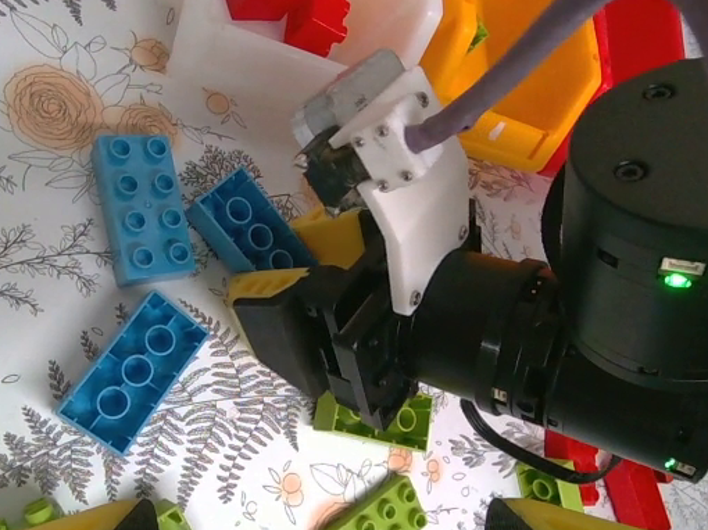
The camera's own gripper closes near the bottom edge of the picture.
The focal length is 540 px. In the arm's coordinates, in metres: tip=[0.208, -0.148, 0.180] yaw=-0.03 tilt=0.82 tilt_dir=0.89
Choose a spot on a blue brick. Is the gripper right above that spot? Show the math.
Blue brick: pixel (249, 226)
Going straight down, the gripper lands at: (112, 464)
Gap right in the image ≈ 0.057 m
Gap up in the image ≈ 0.113 m
Image right, in the arm's axes = (cos(yaw), sin(yaw)) = (cos(-0.03), sin(-0.03)) = (1.000, -0.030)
Image up, in the arm's axes = (-sin(yaw), cos(yaw)) = (0.030, 1.000)
Move = gap right · image right + gap up · image up = 0.057 · (1.000, -0.030) + 0.113 · (0.030, 1.000) = (0.060, 0.111) m
Target = tip + move = (0.208, -0.148) + (0.060, 0.111) = (0.268, -0.037) m
Distance to move = √(0.060² + 0.111²) = 0.126 m
Lined up (within 0.02 m)? 0.126 ≥ 0.02, so no
